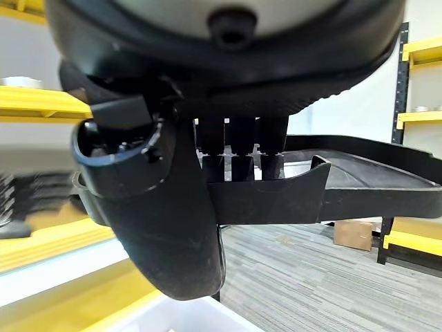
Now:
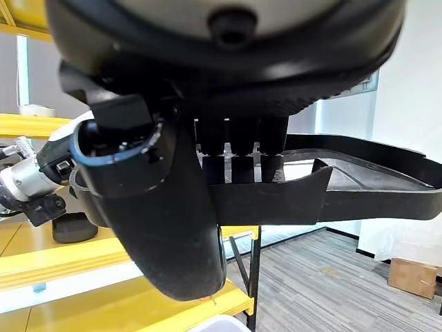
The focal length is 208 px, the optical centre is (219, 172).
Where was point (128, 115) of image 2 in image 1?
on the gripper
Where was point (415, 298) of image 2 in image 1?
[356, 252]
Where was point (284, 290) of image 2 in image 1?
[246, 261]
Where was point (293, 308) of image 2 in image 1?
[254, 276]
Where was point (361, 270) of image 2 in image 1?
[311, 234]
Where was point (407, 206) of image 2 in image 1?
moved
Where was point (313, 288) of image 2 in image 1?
[271, 255]
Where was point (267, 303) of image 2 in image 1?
[230, 276]
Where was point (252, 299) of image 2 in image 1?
hidden
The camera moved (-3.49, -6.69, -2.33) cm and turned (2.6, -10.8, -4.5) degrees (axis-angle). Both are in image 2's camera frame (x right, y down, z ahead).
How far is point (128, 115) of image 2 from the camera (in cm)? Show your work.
Same point in image 1: it moves with the camera, so can't triangulate
Estimated depth ≈ 6.0 cm
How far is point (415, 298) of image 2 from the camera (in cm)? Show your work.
Same point in image 1: (356, 252)
Lens distortion: small
With the camera's turn undone = (356, 252) rotated by (-2.6, 10.8, 4.5) degrees = (416, 292)
Shift in y = 292 - 298 = -6 px, too small to triangulate
Estimated depth ≈ 119.2 cm
